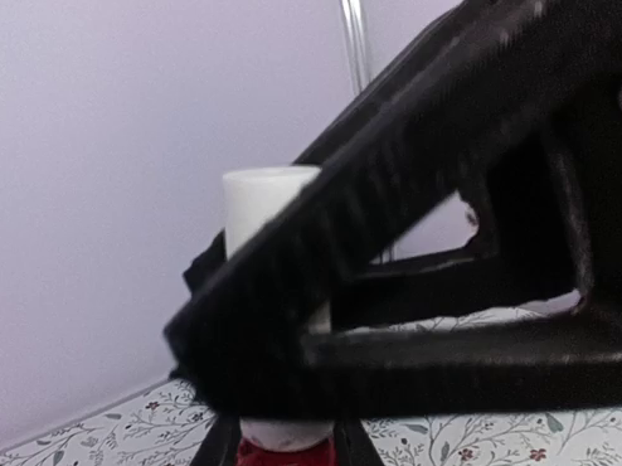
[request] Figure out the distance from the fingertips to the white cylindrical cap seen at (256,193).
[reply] I'd put it at 0.065 m.
